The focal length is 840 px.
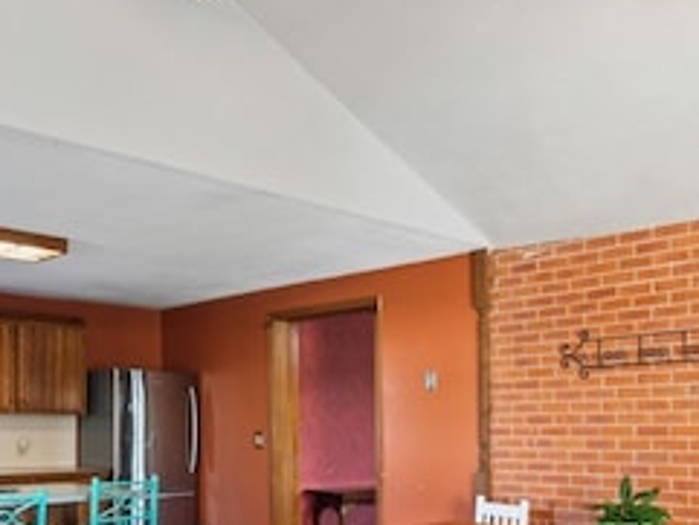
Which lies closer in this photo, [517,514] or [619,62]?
[619,62]

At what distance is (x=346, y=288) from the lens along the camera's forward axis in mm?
5788

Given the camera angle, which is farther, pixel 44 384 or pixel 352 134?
pixel 44 384

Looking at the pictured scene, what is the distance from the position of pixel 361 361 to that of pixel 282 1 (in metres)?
4.35

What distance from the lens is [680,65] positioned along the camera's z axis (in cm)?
322

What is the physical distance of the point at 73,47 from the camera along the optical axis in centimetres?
319

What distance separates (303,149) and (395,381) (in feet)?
6.44

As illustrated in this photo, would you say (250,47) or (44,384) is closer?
(250,47)

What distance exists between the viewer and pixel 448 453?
497cm

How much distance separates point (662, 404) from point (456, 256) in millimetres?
1590

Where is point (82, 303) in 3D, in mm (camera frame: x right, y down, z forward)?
(-2216, 386, 7263)

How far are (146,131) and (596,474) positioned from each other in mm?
2746

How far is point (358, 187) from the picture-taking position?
4.14 metres

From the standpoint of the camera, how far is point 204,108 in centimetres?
357

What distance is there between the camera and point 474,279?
498cm

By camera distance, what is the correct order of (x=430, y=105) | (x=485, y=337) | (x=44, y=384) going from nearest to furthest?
(x=430, y=105)
(x=485, y=337)
(x=44, y=384)

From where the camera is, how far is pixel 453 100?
150 inches

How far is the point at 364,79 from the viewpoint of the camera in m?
3.87

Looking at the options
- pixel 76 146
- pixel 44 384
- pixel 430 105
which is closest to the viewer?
pixel 76 146

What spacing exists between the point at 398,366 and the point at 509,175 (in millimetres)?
1649

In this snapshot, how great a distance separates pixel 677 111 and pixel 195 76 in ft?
6.35

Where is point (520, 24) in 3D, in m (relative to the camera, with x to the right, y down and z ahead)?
(0.65, -0.86, 3.28)

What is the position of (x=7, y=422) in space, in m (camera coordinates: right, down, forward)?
(-2.69, 1.30, 6.74)
